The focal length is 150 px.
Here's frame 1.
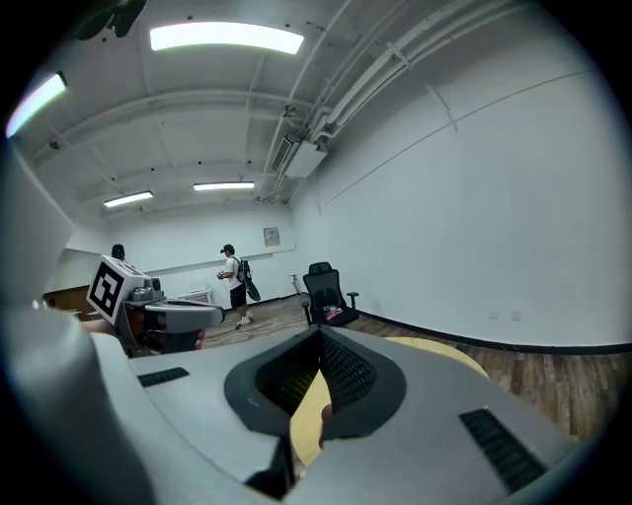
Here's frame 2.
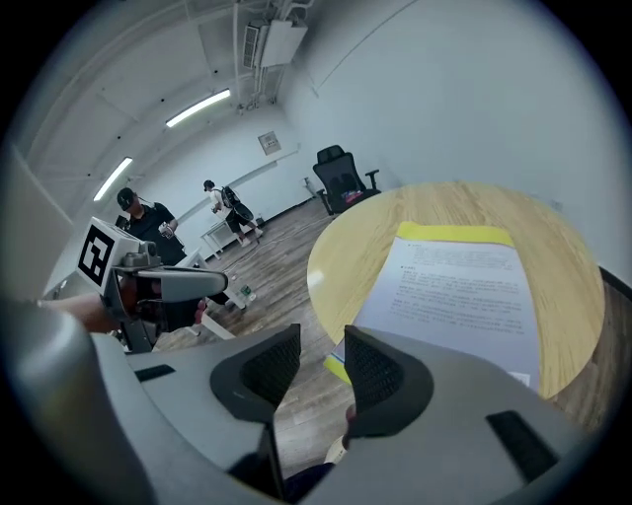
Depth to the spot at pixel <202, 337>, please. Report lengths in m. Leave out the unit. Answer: 1.35
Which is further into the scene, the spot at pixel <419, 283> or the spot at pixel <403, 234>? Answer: spot at pixel <403, 234>
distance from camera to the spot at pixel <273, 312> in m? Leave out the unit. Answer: 1.30
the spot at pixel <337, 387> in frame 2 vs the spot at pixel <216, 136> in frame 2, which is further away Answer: spot at pixel <216, 136> in frame 2
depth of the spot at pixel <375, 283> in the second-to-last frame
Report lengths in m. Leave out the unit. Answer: 2.09
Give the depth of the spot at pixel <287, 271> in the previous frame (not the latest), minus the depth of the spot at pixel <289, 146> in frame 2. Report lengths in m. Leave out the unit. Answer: 1.04
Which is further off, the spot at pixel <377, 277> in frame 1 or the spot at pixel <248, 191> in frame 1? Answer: spot at pixel <248, 191> in frame 1
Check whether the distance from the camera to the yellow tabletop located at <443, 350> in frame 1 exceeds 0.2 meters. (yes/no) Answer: yes
